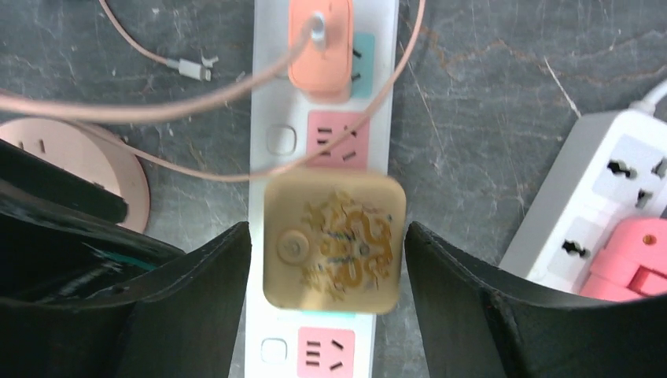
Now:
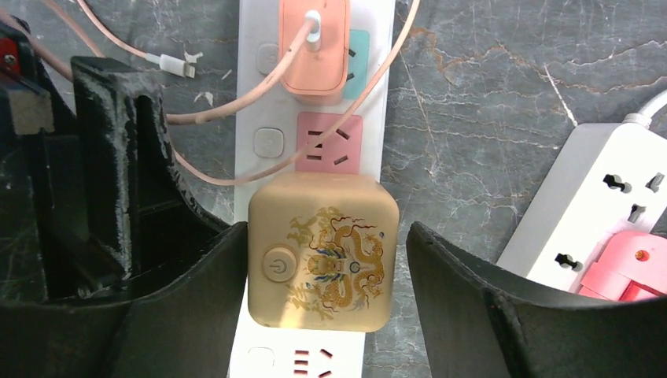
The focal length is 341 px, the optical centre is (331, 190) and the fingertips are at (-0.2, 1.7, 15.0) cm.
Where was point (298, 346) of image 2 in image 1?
[310, 329]
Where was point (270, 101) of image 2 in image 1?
[281, 100]
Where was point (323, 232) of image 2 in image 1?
[335, 216]
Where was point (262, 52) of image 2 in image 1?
[275, 56]
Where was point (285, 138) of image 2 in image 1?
[297, 136]
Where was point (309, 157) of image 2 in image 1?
[319, 154]
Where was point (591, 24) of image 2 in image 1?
[590, 17]
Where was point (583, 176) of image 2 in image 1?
[586, 163]
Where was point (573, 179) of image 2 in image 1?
[576, 167]
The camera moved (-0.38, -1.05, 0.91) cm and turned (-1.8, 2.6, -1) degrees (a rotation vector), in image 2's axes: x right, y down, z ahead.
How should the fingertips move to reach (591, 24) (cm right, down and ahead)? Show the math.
In image 1: (590, 17)
Lens distortion: small
Corrected for the turn = (590, 17) rotated by (1.8, -2.6, 1) degrees = (573, 14)
Shift in x = 573 - 591 = -18 px
Pixels from centre = 573 - 331 = 242 px
Depth = (focal length · move right - pixels from centre · move ahead) / shift = (341 · (-0.38) - 242 · 0.91) / (-18) = (-129.58 - 220.22) / (-18) = -349.8 / (-18) = 19.4 cm
Right of the camera ≈ 15.0 cm
Down from the camera ≈ -9.6 cm
From the fingertips = (right, down, depth) - fingertips = (15.0, -9.6, 19.4) - (-0.2, 1.7, 15.0) = (15.2, -11.3, 4.4) cm
Would the fingertips close on that exact spot? no
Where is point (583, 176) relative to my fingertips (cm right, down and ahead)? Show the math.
In image 1: (586, 163)
Lens distortion: small
Corrected for the turn = (586, 163) rotated by (1.8, -2.6, 1) degrees = (564, 157)
Shift in x = 564 - 583 = -19 px
Pixels from centre = 564 - 331 = 233 px
Depth = (focal length · move right - pixels from centre · move ahead) / shift = (341 · (-0.38) - 233 · 0.91) / (-19) = (-129.58 - 212.03) / (-19) = -341.61 / (-19) = 18.0 cm
Right of the camera = (x - centre x) · depth / focal length = (583 - 331) · 18.0 / 341 = 13.3 cm
Down from the camera = (y - centre y) · depth / focal length = (176 - 190) · 18.0 / 341 = -0.7 cm
From the fingertips = (right, down, depth) - fingertips = (13.3, -0.7, 18.0) - (-0.2, 1.7, 15.0) = (13.5, -2.4, 3.0) cm
Would the fingertips close on that exact spot? no
